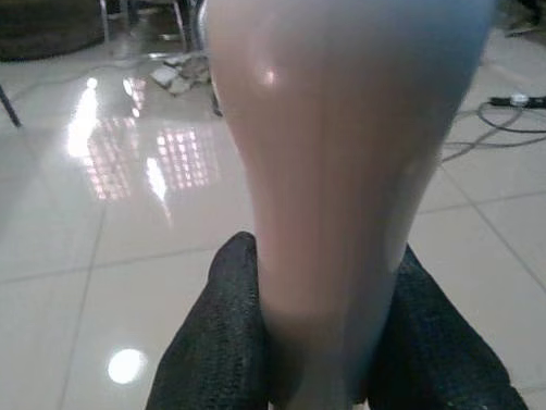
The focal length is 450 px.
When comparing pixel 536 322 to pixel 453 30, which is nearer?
pixel 453 30

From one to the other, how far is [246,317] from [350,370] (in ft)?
0.063

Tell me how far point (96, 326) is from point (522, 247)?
100.0 centimetres

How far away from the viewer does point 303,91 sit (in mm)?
63

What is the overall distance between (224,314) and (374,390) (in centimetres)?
3.2

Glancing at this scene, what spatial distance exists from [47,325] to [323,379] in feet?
3.550

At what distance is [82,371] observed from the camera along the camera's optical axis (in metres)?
0.891

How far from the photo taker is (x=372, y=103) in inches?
2.46

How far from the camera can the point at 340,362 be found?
2.60 inches

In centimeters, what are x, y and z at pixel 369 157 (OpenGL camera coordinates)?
(1.5, 0.7, -6.8)

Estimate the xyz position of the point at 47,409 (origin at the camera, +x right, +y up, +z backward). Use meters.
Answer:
(-0.434, -0.394, -0.837)

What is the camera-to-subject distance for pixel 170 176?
141.1 cm

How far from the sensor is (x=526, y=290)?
3.122ft

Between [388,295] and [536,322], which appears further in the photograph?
[536,322]

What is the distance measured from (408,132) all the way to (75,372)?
0.991 metres

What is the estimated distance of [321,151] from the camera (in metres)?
0.067

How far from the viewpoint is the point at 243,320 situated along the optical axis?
64 millimetres

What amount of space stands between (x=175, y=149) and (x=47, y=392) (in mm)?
879

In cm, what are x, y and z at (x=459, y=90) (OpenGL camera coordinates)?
(2.8, 1.7, -6.8)

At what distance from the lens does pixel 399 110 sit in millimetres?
64
